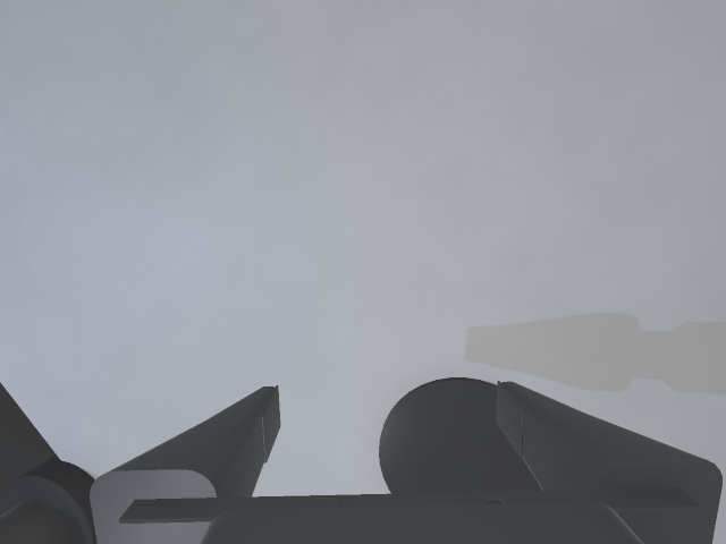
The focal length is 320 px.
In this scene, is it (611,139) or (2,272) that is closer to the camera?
(611,139)

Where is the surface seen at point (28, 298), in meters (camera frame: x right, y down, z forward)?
(-0.254, 0.020, 0.247)

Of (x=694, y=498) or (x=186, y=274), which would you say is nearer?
(x=694, y=498)

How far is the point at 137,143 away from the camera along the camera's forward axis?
0.704ft

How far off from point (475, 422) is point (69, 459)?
0.313 meters

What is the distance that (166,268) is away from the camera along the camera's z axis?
222 mm

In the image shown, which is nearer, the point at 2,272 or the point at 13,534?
the point at 13,534

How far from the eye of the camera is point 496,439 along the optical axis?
0.189 m

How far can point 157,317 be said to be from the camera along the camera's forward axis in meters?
0.228

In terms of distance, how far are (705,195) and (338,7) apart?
21.5 cm

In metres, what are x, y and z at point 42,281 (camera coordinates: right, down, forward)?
(-0.239, 0.007, 0.242)

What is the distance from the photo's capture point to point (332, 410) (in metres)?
0.211

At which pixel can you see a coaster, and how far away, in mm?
(449, 442), 195 mm

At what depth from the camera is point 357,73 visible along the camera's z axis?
0.604ft

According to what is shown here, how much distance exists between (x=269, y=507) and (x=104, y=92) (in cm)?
26.9

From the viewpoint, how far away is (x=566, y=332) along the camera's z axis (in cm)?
18.0

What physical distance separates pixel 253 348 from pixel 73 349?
0.486ft

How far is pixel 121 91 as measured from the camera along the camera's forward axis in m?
0.212
